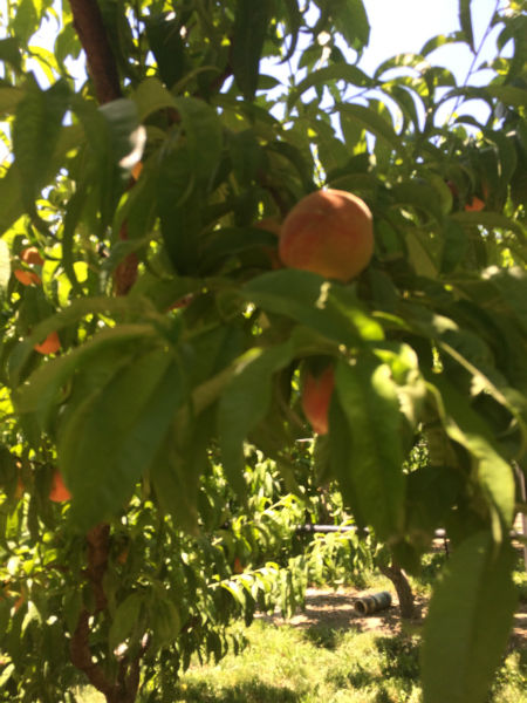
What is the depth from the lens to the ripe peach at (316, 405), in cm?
43.1
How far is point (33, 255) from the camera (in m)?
1.095
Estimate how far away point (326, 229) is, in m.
0.419
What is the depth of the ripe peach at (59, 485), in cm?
115.7
